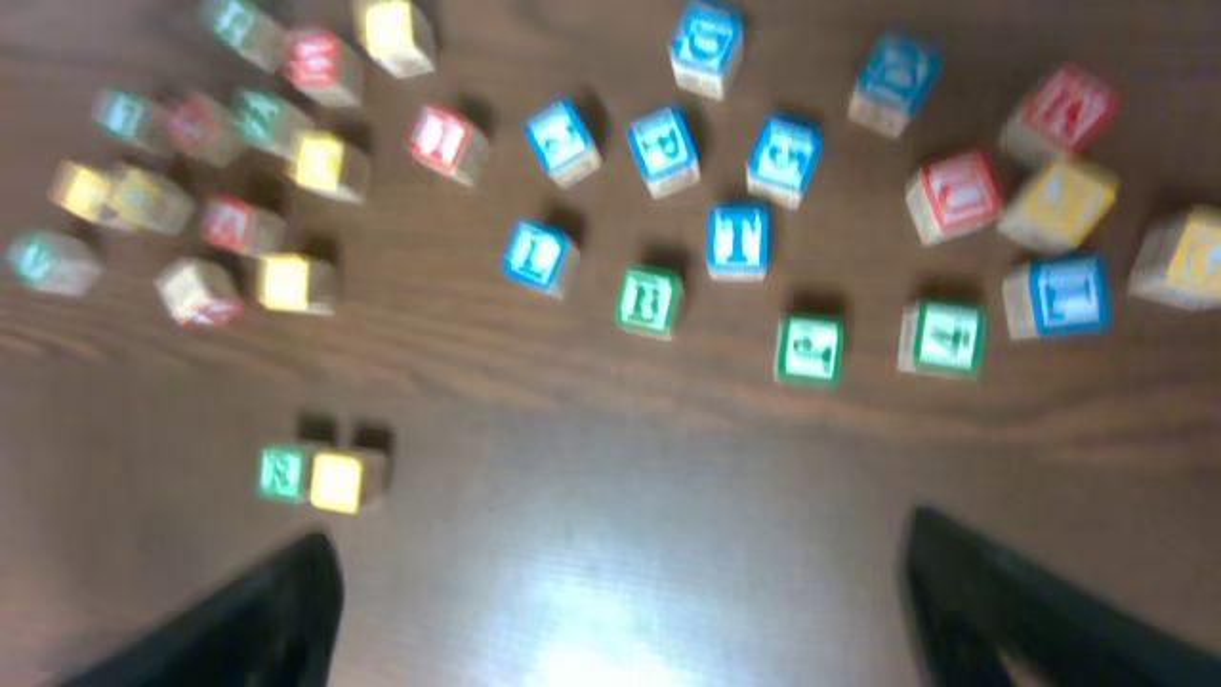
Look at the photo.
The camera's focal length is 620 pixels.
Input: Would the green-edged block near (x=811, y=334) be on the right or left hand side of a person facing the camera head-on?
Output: left
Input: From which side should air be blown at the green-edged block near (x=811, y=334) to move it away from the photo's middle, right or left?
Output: left
